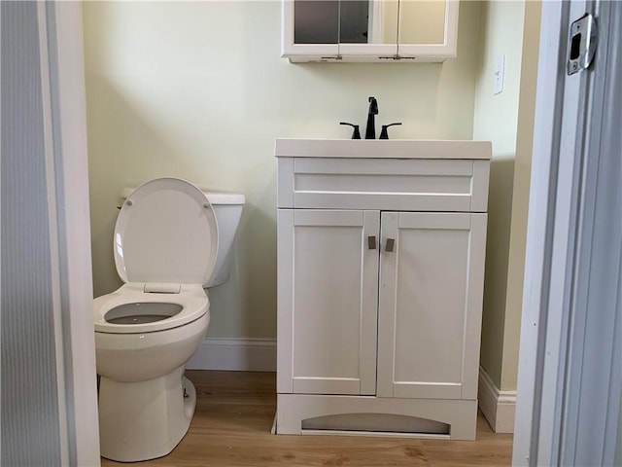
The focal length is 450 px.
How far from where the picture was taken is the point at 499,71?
1552mm

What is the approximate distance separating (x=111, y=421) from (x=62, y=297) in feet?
3.38

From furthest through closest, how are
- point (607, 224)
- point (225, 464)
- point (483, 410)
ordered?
point (483, 410) > point (225, 464) > point (607, 224)

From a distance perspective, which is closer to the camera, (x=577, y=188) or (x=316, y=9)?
(x=577, y=188)

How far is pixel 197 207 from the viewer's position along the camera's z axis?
1643 mm

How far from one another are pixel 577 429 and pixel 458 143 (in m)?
0.98

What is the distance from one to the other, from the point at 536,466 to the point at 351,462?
892mm

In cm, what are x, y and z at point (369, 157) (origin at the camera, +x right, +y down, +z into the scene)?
(18, -23, 137)

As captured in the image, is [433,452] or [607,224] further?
[433,452]

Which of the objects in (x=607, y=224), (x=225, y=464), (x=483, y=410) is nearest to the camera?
(x=607, y=224)

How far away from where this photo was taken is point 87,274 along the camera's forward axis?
571mm

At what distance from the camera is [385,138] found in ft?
5.60

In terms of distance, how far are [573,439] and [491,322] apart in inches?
46.1

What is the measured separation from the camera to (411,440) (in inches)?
57.3

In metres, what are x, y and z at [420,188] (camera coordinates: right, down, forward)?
(0.34, -0.14, 1.38)

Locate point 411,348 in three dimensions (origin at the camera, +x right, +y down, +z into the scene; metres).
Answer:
(0.32, 0.37, 1.43)

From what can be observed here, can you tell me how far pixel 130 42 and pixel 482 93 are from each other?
4.65 ft

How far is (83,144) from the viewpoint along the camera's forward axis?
0.56m

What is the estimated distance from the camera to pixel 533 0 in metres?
1.36

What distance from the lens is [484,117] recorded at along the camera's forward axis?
5.56ft

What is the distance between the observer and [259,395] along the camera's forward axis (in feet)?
5.76

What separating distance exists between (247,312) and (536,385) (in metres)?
1.52
